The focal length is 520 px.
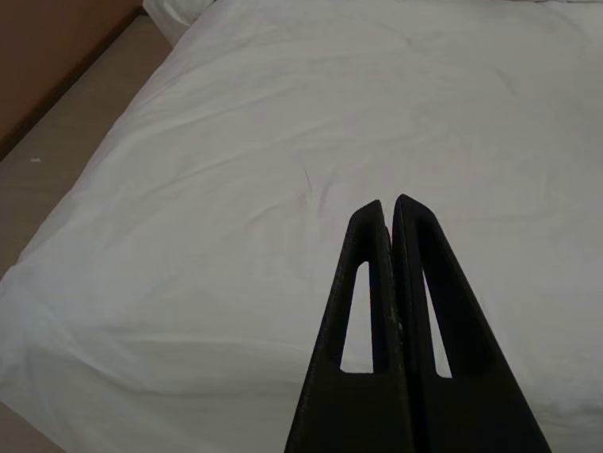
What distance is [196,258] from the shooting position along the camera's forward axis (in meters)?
0.48

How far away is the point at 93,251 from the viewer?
0.49 metres

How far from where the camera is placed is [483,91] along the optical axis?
743 millimetres

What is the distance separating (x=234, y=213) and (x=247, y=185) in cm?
4.6

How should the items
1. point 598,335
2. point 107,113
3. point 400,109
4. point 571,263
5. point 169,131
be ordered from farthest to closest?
point 107,113
point 400,109
point 169,131
point 571,263
point 598,335

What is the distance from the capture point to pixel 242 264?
47.0cm

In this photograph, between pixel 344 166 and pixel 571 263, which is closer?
pixel 571 263

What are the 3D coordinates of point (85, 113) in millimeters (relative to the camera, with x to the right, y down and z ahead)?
(-742, -387, 1833)

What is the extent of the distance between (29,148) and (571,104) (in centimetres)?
158.2

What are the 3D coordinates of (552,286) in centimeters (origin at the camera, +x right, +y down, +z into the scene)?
(23.0, 5.5, 45.0)

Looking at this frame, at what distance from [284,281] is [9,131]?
1581 millimetres

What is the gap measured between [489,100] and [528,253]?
12.86 inches

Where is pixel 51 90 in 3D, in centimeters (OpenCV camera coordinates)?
(-88.6, -48.5, 190.4)

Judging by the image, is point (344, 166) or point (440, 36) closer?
point (344, 166)

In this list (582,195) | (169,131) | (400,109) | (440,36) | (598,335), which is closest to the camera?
(598,335)

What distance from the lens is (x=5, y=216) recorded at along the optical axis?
1459 mm

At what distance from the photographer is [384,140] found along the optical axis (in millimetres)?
627

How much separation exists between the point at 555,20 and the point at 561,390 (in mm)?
845

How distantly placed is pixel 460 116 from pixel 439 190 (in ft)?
0.60

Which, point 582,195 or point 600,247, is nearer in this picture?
point 600,247

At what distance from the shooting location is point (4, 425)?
103.5 cm

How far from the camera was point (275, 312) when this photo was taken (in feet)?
1.44

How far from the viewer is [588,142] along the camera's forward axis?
0.64 meters
